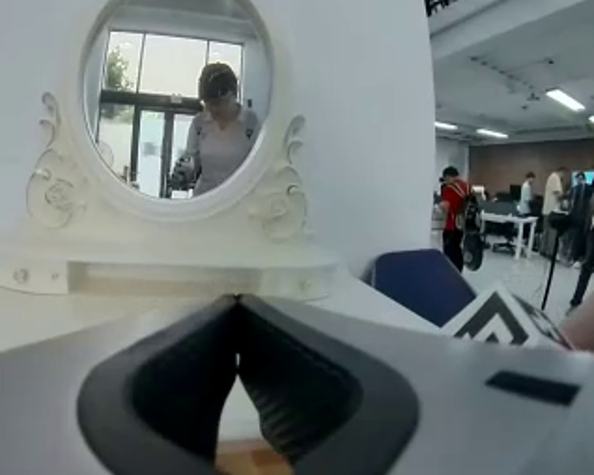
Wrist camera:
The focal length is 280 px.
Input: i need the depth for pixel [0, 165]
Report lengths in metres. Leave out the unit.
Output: 0.402
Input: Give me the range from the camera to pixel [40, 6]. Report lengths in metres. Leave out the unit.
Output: 0.324
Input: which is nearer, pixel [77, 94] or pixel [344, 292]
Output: pixel [77, 94]
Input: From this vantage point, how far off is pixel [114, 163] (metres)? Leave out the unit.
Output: 0.508
